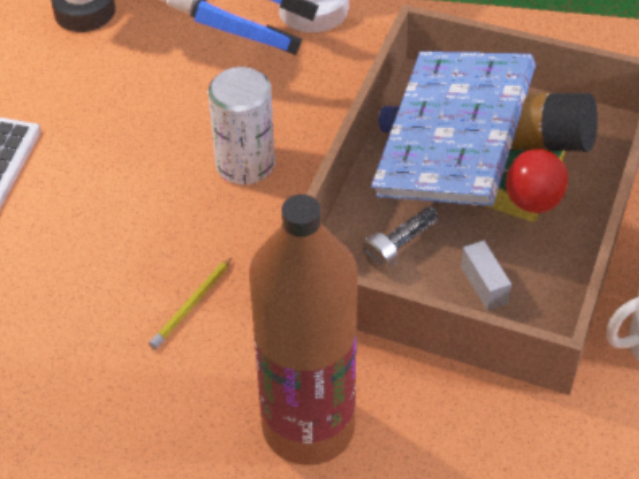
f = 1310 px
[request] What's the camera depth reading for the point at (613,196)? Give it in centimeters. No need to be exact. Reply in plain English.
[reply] Looks like 142 cm.
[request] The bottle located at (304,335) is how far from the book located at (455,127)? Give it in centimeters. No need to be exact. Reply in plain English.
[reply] Estimated: 39 cm.
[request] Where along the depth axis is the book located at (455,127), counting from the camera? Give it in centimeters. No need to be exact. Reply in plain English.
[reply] I'd say 136 cm.
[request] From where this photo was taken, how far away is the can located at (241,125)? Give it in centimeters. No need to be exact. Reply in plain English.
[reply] 136 cm, roughly.
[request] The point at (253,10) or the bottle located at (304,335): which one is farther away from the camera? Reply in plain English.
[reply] The point at (253,10) is further.
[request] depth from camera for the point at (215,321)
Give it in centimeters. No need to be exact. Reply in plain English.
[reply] It's roughly 133 cm from the lens.
